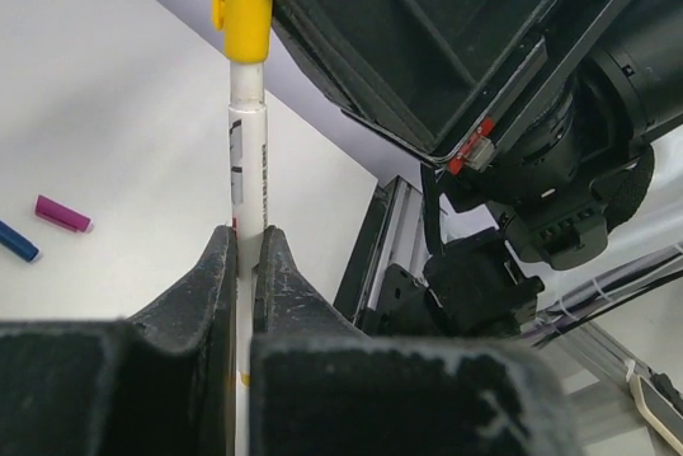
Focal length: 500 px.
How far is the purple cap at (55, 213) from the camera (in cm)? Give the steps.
Real span ≈ 3.9 cm
Endpoints: (36, 204), (86, 228)
Span in pixels = sqrt((86 - 36)^2 + (228 - 204)^2) = 55 px
Distance = focal length * real span / span in pixels = 500 * 3.9 / 55 = 35.5 cm
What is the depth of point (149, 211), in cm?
42.8
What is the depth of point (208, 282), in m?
0.10
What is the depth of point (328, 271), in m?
0.51
